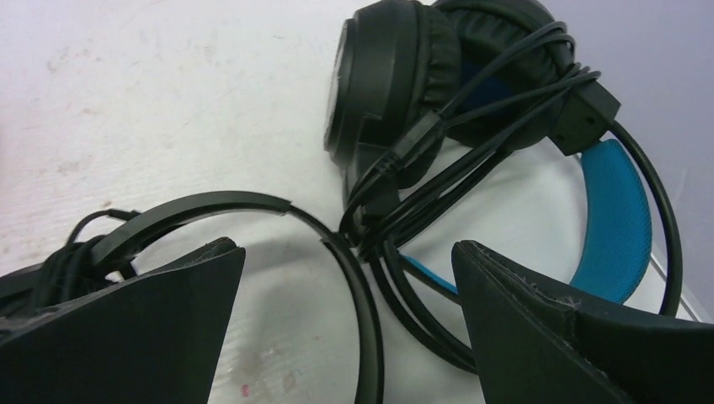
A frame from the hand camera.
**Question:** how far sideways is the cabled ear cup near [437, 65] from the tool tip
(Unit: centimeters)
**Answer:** Right: 4.0 cm.

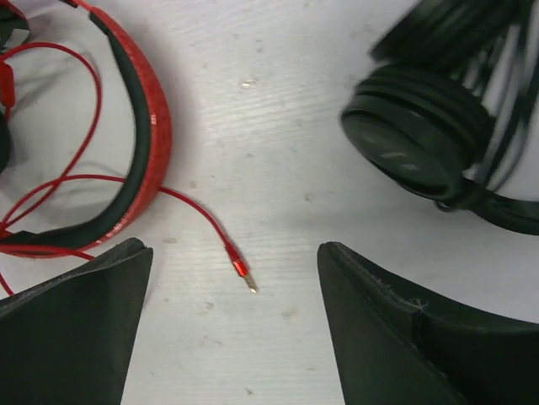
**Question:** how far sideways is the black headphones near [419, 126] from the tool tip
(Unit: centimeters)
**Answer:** Right: 7.8 cm.

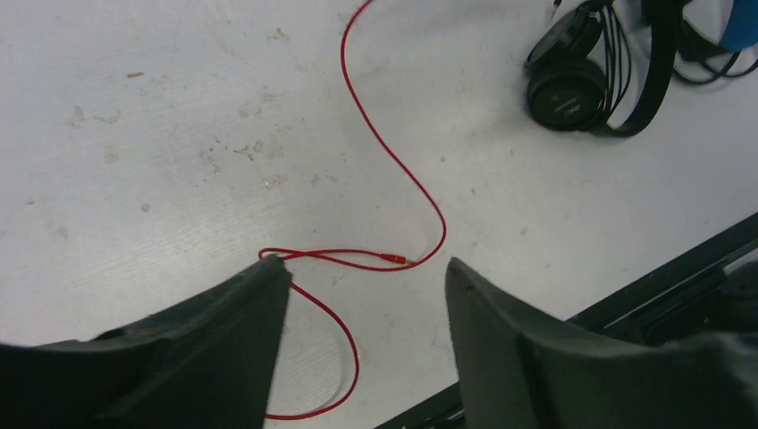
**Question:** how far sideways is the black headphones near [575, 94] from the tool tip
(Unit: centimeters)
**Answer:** Right: 18.7 cm.

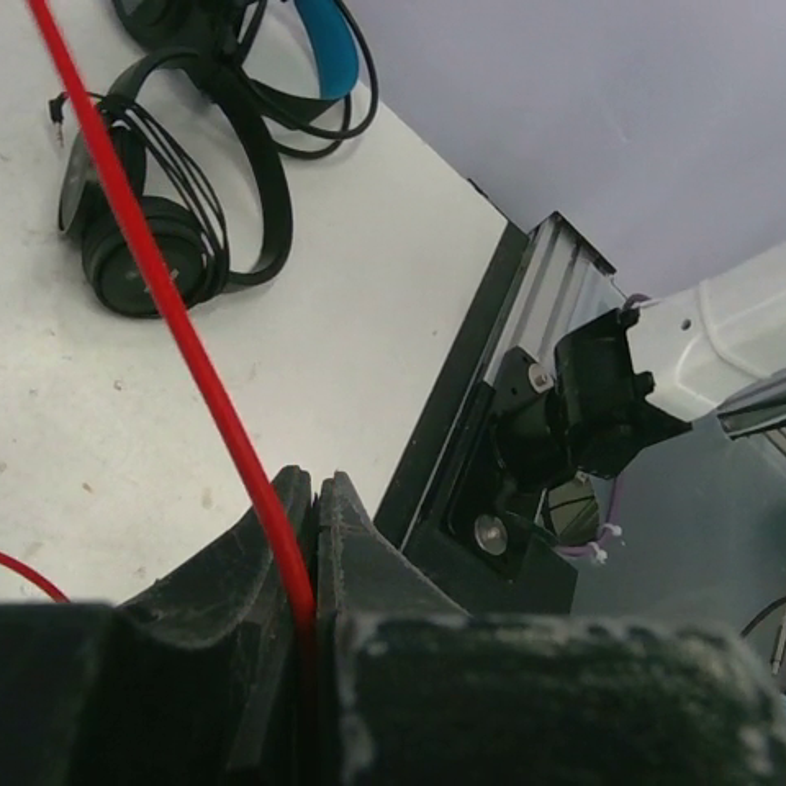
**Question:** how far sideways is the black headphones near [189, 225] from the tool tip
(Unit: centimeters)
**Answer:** Left: 8.2 cm.

